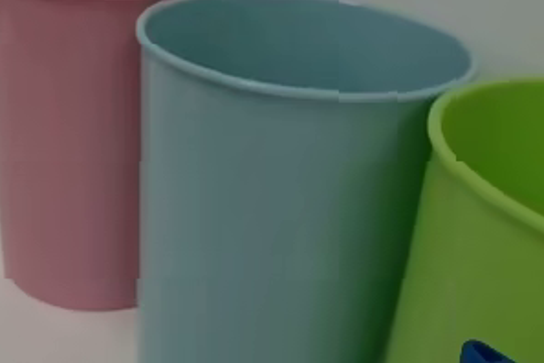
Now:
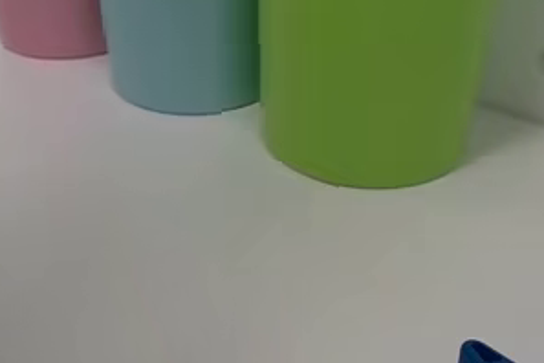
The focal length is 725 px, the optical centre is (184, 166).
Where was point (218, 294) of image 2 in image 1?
out of view
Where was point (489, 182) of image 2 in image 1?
out of view
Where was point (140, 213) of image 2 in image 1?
out of view
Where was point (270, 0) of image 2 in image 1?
out of view
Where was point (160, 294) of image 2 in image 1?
out of view
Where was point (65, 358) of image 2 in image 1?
out of view
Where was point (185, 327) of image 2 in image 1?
out of view
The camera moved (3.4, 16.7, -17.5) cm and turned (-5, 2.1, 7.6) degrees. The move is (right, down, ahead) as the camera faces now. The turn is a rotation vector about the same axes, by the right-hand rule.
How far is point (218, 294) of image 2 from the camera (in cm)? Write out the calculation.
In image 1: out of view, so can't triangulate
Estimated depth ≈ 39.6 cm
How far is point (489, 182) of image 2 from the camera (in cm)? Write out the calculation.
In image 1: out of view, so can't triangulate
Estimated depth ≈ 48.0 cm
